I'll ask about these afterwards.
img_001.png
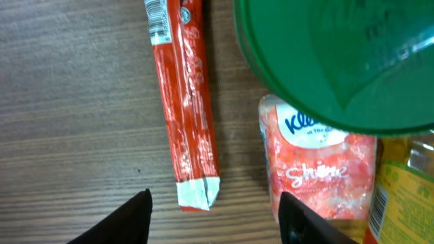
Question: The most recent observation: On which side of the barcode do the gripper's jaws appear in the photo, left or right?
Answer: Left.

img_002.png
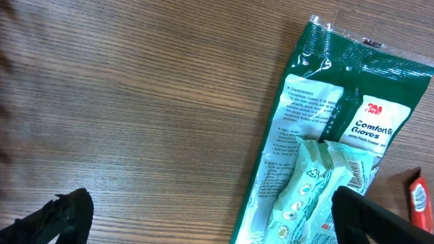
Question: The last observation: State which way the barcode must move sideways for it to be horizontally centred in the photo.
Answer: Left.

